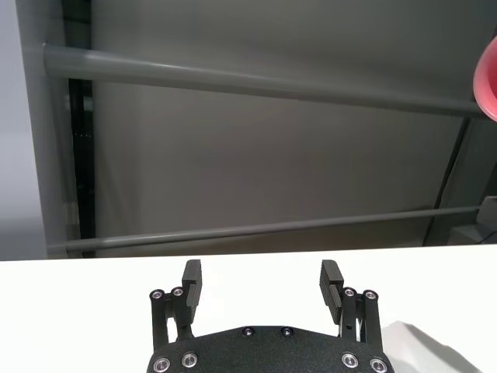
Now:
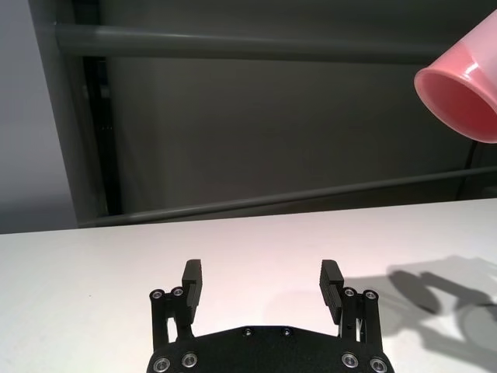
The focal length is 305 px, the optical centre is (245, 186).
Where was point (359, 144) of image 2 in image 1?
[337, 179]
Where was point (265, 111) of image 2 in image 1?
[248, 142]
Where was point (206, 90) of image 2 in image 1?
[191, 118]
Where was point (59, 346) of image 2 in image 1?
out of view
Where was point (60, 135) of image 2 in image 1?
[38, 157]
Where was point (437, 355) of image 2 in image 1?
out of view
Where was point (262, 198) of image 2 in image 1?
[241, 228]
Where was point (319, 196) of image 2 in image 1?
[297, 229]
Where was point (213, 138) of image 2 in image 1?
[195, 165]
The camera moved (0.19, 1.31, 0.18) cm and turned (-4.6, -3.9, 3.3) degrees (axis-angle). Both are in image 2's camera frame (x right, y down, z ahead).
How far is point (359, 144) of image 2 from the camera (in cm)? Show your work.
In image 1: (337, 179)
Lens distortion: small
With the camera's turn undone = (337, 179) rotated by (4.6, 3.9, -3.3) degrees = (359, 148)
Disparity in y = 148 - 144 = 4 px, too small to triangulate
Depth by eye ≈ 101.9 cm
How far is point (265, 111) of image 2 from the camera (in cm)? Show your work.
In image 1: (248, 142)
Lens distortion: small
With the camera's turn undone = (248, 142) rotated by (4.6, 3.9, -3.3) degrees = (266, 116)
Disparity in y = 116 - 111 = 5 px, too small to triangulate
Depth by eye ≈ 85.7 cm
